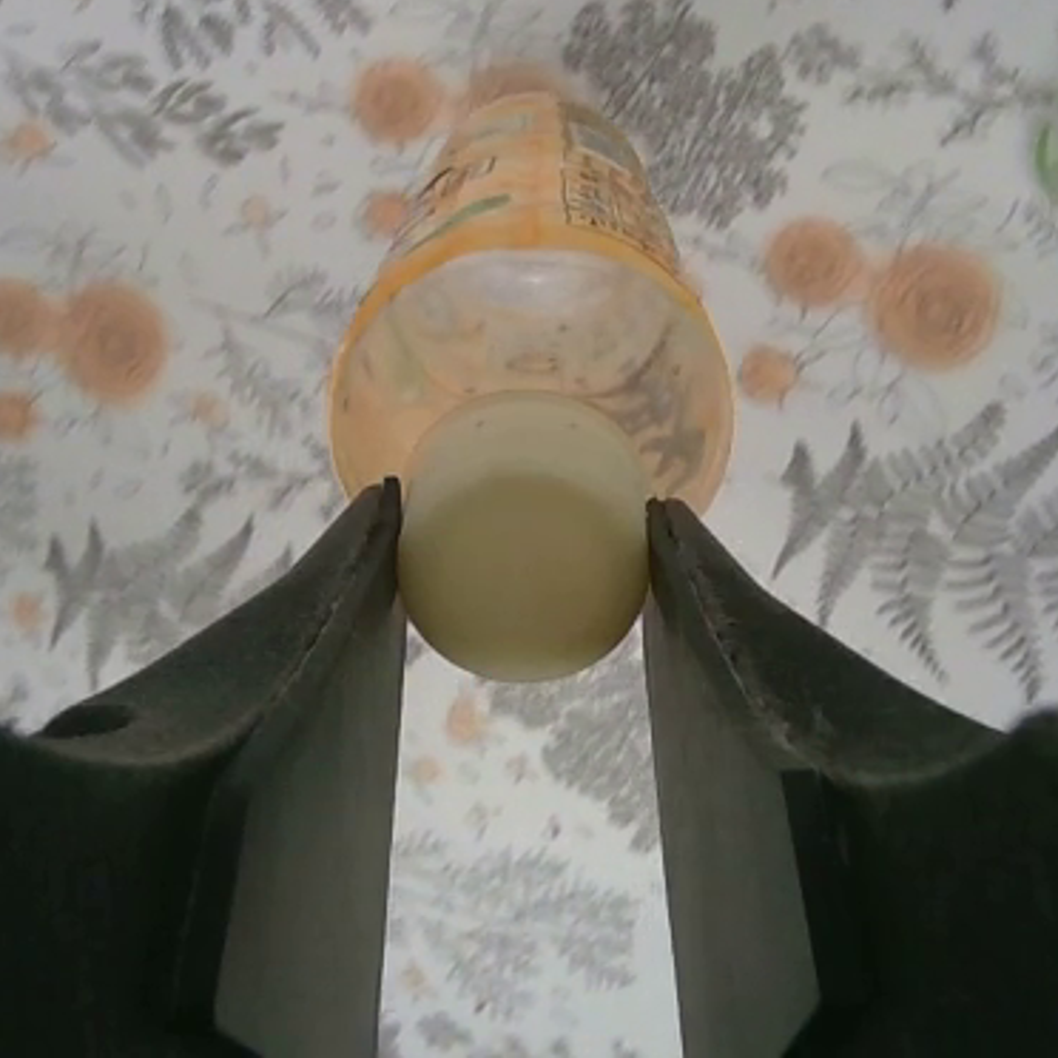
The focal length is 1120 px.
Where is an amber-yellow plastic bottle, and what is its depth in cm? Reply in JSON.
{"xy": [527, 305], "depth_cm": 15.7}
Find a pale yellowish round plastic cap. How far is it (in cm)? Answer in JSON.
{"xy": [516, 570], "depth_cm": 13.0}
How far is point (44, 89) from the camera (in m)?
0.399
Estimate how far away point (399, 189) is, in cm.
38.2
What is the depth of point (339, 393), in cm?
16.8
